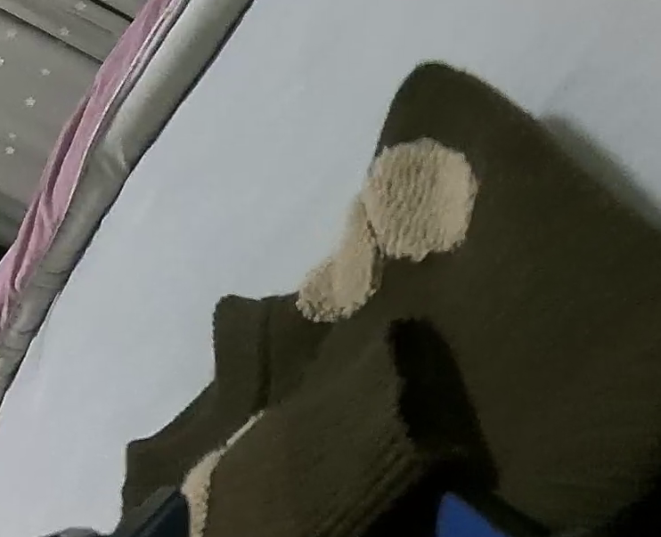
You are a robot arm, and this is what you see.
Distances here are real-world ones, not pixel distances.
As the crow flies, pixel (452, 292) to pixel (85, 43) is 2.31 m.
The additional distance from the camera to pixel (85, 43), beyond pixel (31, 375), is 1.18 m.
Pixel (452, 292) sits 0.18 m from the camera.
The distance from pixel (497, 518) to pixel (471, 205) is 0.10 m.
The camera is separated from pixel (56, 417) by 0.70 m.
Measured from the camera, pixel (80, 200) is 0.97 m away.
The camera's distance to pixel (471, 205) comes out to 0.19 m.
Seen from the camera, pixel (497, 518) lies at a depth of 0.10 m.
